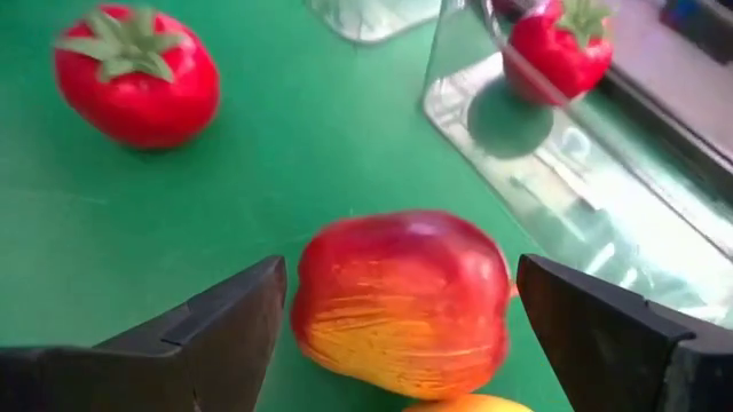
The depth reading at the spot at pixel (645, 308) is 7.1 centimetres.
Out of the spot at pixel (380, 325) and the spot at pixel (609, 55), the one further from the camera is the spot at pixel (609, 55).
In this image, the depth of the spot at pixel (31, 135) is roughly 20.0 centimetres.
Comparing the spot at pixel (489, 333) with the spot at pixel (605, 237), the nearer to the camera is the spot at pixel (489, 333).
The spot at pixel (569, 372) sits 8.4 centimetres from the camera.
